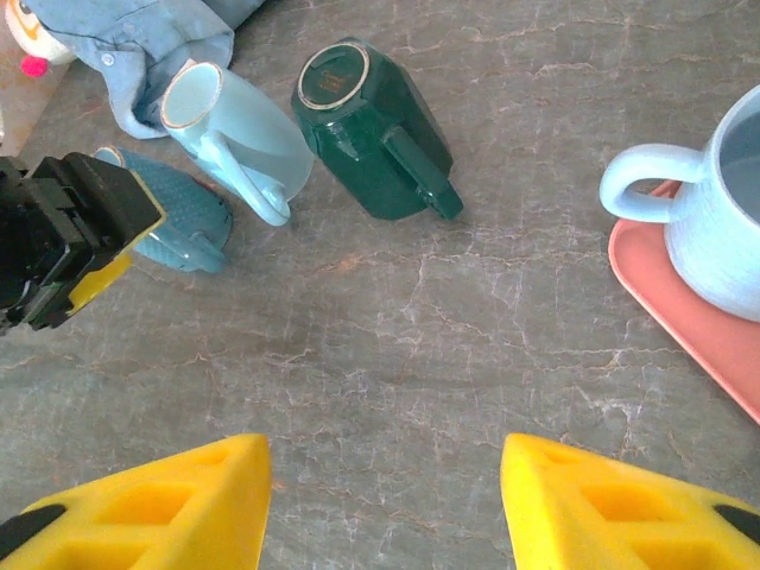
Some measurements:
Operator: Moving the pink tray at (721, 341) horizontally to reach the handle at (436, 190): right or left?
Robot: left
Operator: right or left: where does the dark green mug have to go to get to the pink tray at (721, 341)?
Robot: right
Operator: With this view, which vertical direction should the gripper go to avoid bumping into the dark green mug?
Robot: down
